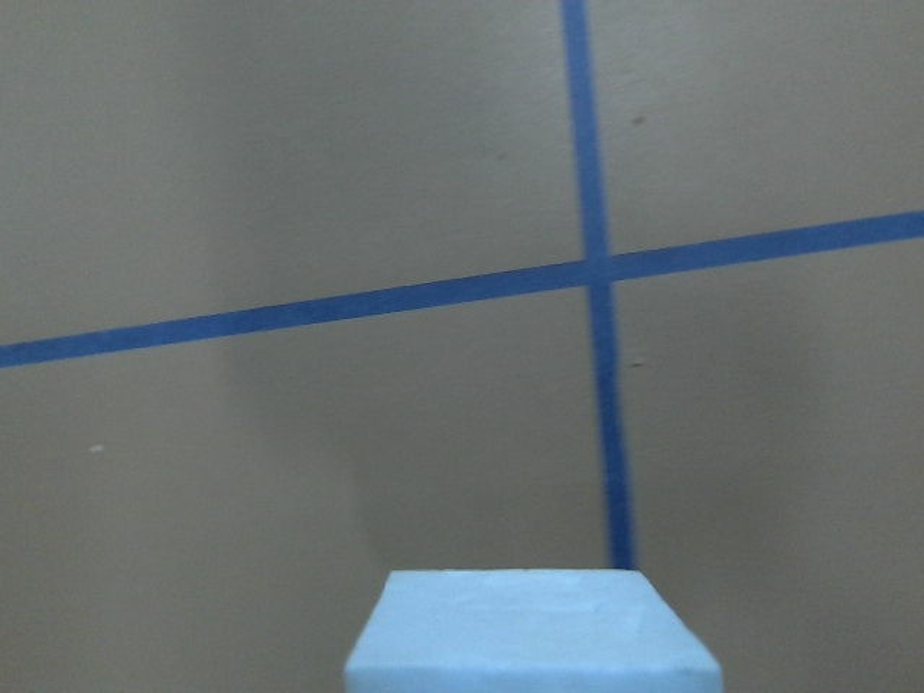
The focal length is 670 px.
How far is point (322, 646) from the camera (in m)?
0.26
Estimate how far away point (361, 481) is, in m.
0.27
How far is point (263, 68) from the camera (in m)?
0.29
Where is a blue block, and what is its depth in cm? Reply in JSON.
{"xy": [448, 631], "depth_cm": 11.9}
